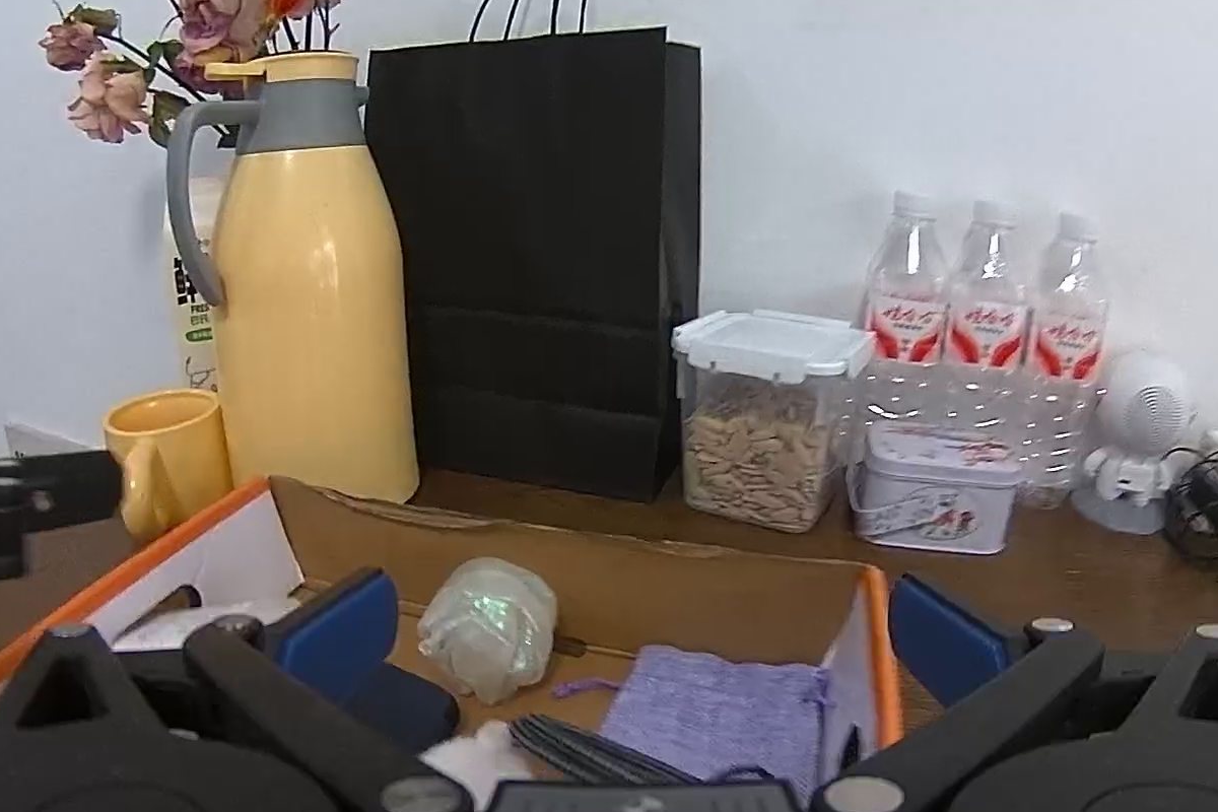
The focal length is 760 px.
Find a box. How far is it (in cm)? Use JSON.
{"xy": [765, 382], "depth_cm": 46.7}
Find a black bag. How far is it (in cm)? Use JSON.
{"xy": [540, 166], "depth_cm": 49.6}
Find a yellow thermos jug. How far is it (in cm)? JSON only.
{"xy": [297, 276], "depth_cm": 41.7}
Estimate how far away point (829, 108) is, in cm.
53.0
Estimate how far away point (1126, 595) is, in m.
0.408
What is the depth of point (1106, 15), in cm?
44.3
